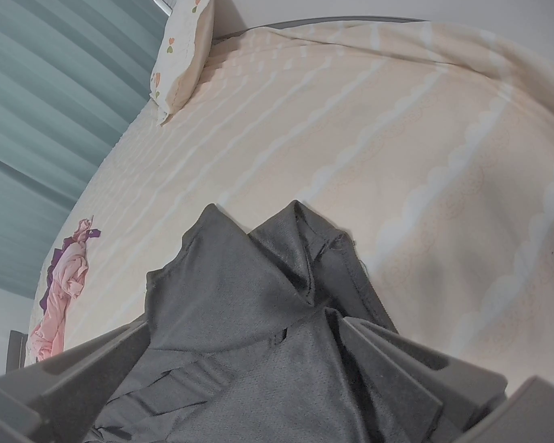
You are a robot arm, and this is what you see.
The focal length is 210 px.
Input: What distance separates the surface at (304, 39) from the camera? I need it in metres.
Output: About 0.309 metres.
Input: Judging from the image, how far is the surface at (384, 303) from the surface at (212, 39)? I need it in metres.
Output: I'd say 0.956 metres.
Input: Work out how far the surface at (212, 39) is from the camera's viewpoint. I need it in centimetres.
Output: The camera is 62.3 centimetres from the surface at (212, 39).
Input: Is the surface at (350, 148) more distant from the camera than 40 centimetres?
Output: no
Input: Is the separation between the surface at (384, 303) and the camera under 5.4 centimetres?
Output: no
